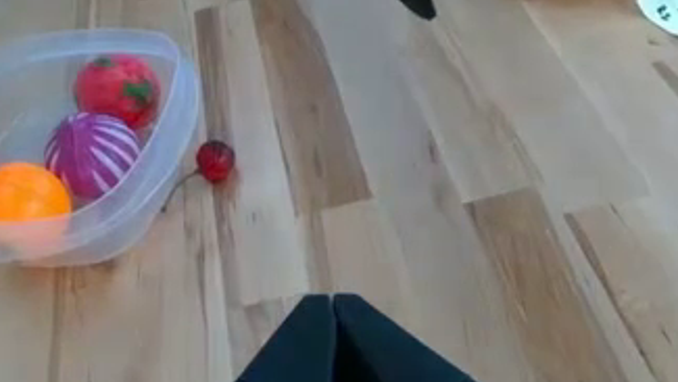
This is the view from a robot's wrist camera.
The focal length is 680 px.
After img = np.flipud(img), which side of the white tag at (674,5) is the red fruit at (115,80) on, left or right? left
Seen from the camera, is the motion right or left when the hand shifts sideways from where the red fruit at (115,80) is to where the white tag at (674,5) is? right
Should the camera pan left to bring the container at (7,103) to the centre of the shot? yes
